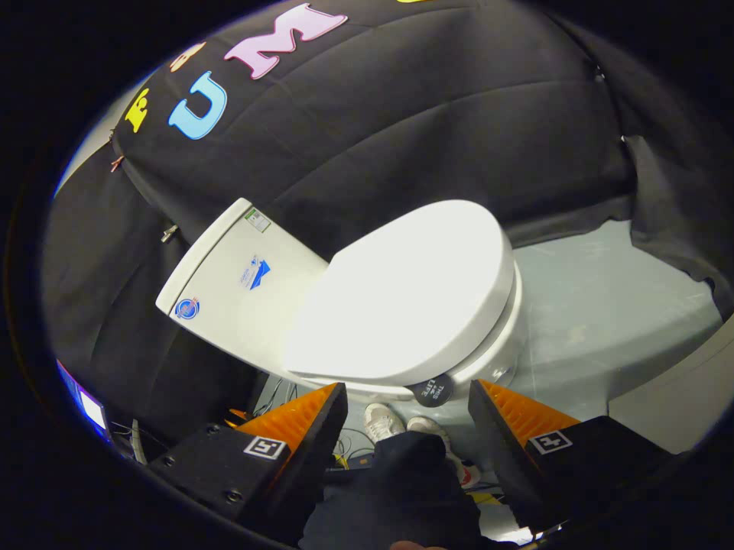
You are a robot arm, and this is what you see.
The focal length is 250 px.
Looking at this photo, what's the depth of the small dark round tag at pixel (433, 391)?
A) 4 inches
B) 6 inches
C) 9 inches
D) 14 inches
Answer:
C
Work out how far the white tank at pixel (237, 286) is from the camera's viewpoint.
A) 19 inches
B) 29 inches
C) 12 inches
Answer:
A
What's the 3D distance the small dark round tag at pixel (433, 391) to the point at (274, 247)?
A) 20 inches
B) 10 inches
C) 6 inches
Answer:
A
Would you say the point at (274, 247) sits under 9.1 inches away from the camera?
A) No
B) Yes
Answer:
A
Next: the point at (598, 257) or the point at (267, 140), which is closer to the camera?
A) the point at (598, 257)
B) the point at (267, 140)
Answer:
A
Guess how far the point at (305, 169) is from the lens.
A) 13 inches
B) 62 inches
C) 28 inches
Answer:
C
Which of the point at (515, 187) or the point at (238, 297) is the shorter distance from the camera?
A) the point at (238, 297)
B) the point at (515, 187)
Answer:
A
